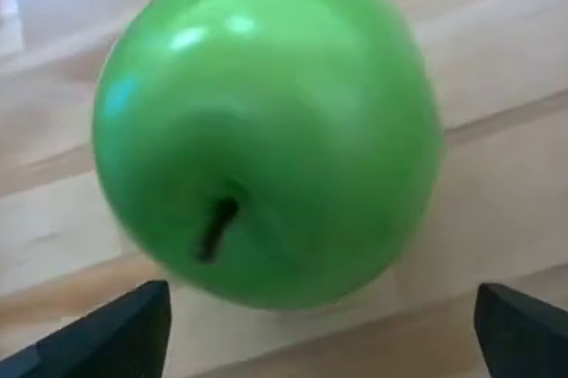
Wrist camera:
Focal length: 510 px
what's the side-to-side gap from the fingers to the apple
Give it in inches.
left by 0.5 inches
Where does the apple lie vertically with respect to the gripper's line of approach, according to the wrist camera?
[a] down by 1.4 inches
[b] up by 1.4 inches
[b] up by 1.4 inches
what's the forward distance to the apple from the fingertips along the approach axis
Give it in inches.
0.3 inches
